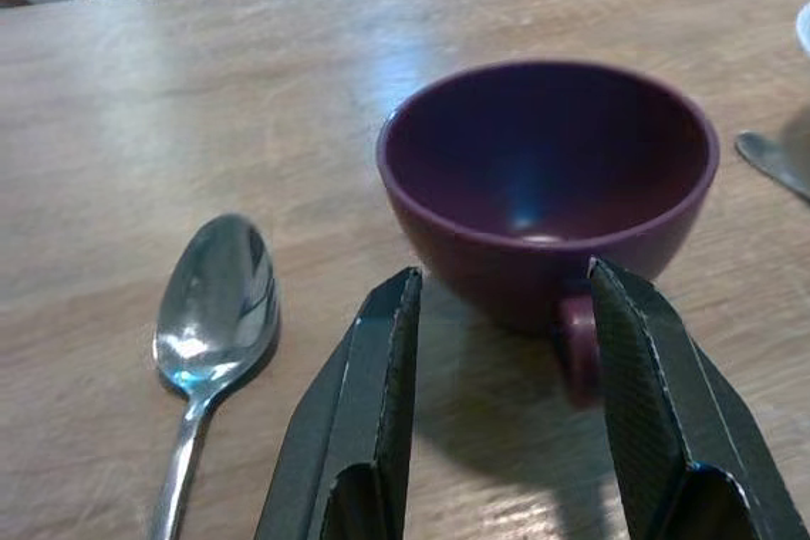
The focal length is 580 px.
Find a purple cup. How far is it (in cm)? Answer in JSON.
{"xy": [547, 189], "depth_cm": 21.2}
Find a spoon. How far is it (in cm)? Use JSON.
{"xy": [211, 331], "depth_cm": 18.6}
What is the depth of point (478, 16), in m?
0.41
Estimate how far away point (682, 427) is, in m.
0.07
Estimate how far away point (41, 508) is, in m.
0.16
